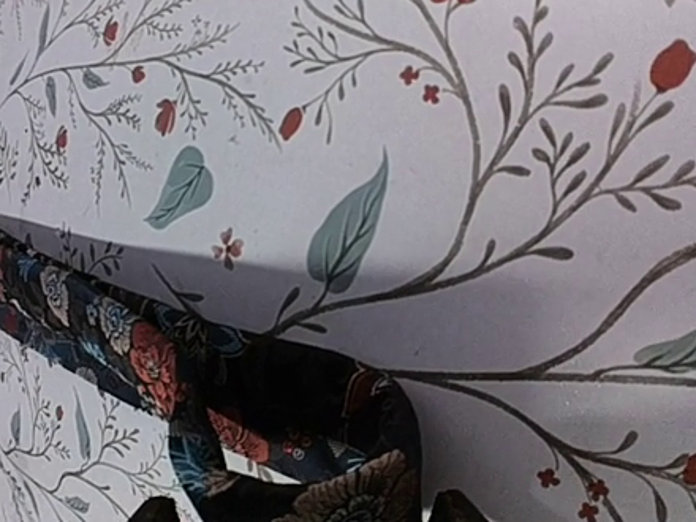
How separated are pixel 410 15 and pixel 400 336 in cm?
6.7

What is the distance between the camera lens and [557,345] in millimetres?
92

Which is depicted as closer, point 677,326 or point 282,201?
point 677,326

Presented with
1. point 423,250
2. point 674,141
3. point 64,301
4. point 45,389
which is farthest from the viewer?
point 45,389

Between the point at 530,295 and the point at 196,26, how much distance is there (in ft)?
0.39

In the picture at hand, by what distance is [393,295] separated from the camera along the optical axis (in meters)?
0.11

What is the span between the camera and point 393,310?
0.368ft

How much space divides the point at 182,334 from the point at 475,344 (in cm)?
7.9

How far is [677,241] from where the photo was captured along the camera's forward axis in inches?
3.10

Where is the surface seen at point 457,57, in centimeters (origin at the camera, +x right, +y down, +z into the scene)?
(2.2, -4.0, 10.0)

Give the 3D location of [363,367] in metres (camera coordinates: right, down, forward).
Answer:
(0.003, 0.023, 0.115)

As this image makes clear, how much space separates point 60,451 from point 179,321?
0.432 ft

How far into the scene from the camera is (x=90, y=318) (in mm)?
155

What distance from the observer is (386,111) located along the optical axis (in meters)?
0.11

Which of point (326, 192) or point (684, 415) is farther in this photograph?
point (326, 192)

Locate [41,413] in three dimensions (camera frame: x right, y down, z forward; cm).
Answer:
(-14.8, 7.7, 22.7)

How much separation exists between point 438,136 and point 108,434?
165mm

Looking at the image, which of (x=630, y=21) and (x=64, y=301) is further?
(x=64, y=301)

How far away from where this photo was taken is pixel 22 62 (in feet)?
0.75

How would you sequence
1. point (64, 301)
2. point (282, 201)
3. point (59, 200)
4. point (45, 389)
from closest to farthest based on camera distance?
1. point (282, 201)
2. point (64, 301)
3. point (59, 200)
4. point (45, 389)

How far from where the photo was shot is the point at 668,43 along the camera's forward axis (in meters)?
0.08

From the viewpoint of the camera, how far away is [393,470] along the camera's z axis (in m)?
0.09

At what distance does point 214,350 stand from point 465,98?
0.09 metres
